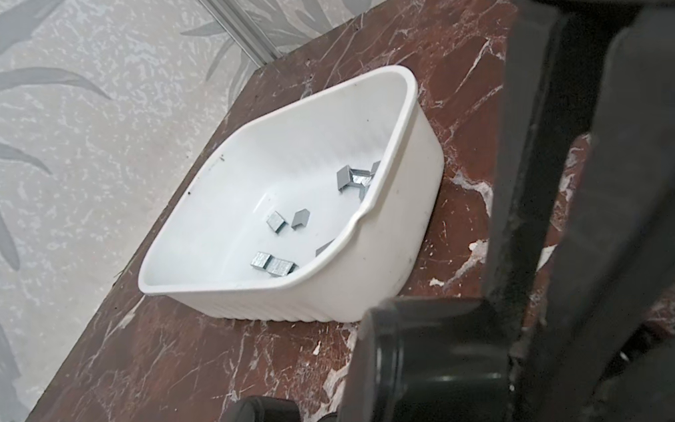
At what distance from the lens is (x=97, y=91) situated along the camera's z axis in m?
0.68

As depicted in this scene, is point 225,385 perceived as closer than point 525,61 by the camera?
No

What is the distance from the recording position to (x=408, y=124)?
258 millimetres

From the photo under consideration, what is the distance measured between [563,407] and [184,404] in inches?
13.22

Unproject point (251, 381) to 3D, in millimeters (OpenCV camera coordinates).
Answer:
(-56, 109, 317)

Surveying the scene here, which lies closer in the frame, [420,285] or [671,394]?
[671,394]

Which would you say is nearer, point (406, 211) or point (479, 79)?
point (406, 211)

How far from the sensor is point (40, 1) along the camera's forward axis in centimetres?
65.1

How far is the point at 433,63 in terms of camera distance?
409 millimetres

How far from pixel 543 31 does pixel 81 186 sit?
680 millimetres

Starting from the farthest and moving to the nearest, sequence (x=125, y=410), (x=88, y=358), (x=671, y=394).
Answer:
(x=88, y=358) > (x=125, y=410) > (x=671, y=394)

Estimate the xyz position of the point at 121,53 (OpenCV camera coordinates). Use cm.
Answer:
(-30.4, -21.2, 71.0)

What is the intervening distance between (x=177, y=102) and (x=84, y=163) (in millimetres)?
163

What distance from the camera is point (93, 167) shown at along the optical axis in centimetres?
66.3

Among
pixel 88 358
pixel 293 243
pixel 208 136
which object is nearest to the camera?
pixel 293 243

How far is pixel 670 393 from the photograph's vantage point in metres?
0.07

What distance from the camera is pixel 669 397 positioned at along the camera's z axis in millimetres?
71

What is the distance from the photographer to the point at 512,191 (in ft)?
0.27

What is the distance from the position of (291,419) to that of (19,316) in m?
0.52

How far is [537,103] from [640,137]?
0.091ft

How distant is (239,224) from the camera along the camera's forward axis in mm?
449

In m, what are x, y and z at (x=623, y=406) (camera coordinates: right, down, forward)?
(0.053, 0.034, 0.075)

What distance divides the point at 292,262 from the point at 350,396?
0.28 meters
